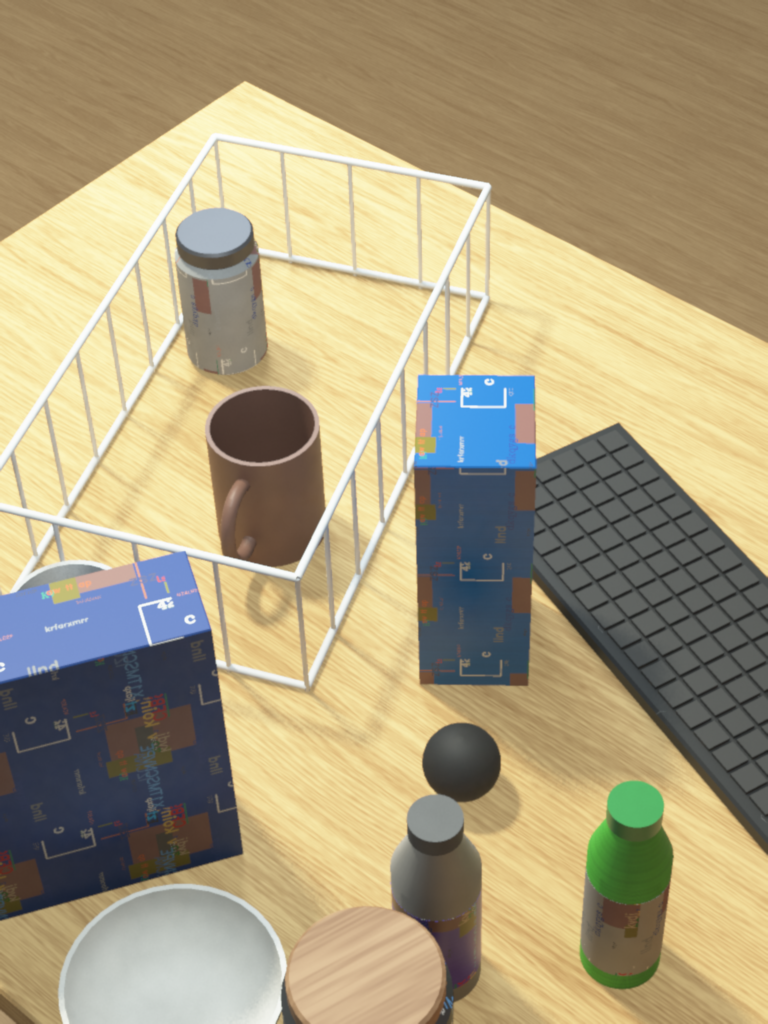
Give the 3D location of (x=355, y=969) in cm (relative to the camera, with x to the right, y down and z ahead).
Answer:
(-1.4, 23.0, 101.2)

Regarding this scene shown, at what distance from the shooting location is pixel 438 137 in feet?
10.209

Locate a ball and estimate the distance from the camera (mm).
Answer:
(461, 762), 1208 mm

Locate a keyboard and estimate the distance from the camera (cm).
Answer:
(662, 607), 132.3 cm

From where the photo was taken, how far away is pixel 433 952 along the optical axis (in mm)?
1018

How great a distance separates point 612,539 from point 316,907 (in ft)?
1.110

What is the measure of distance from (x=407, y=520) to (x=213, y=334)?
20.9 centimetres

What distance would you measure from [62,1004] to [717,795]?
415mm

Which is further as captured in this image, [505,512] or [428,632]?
[428,632]

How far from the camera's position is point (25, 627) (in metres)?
1.070

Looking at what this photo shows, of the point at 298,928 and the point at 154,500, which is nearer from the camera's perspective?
the point at 298,928

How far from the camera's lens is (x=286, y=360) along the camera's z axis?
1.524 metres

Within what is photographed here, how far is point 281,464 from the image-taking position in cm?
131.1

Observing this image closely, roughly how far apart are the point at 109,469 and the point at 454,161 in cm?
172.3

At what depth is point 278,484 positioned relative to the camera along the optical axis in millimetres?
1323

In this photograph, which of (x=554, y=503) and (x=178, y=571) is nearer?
(x=178, y=571)

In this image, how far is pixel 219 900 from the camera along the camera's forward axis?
115.2cm

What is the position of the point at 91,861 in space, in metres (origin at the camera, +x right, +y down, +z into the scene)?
(-0.171, 0.205, 1.177)

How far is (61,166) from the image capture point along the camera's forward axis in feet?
10.134
